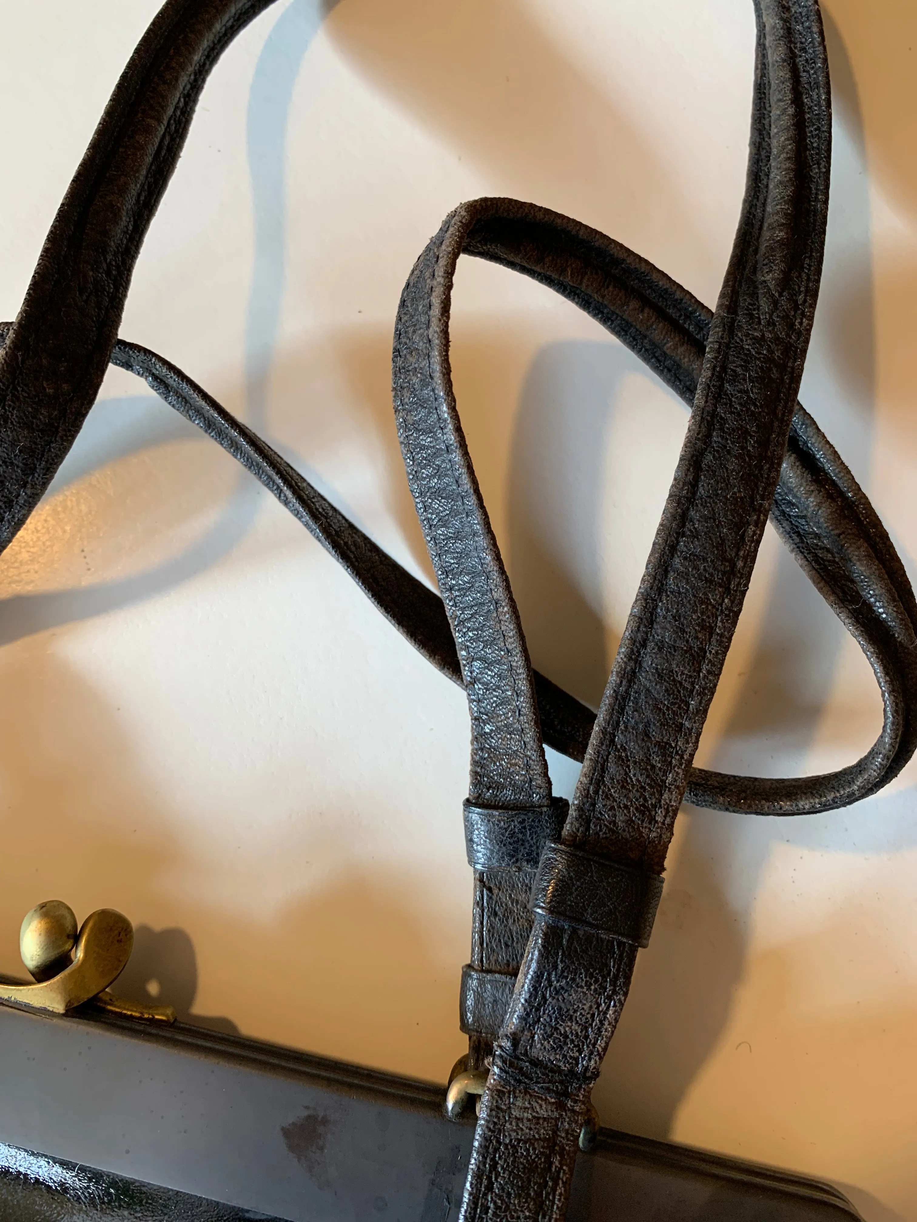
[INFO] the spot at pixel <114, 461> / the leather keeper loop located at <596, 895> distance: 12 cm
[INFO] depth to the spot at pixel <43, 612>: 21 cm
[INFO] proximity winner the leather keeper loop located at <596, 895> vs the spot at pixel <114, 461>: The leather keeper loop located at <596, 895>
